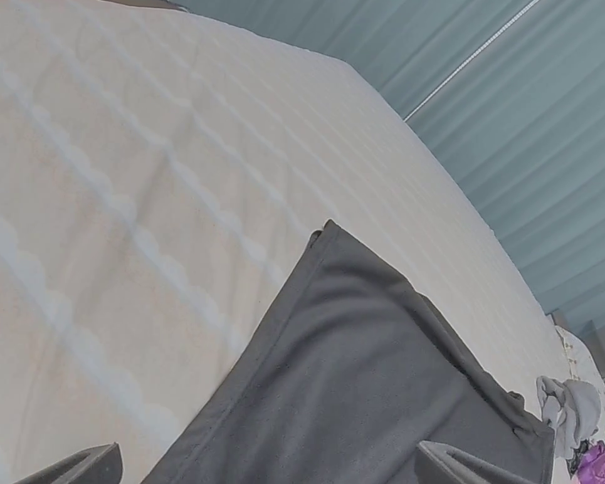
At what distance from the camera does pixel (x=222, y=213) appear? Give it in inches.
About 10.6 in

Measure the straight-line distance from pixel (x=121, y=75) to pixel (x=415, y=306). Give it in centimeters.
About 41.3 cm

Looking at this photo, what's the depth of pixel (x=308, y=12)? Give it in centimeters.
About 156.2 cm

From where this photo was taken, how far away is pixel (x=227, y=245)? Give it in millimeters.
About 252 mm

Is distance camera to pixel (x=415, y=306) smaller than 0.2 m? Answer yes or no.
No

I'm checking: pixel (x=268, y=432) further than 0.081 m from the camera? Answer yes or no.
Yes

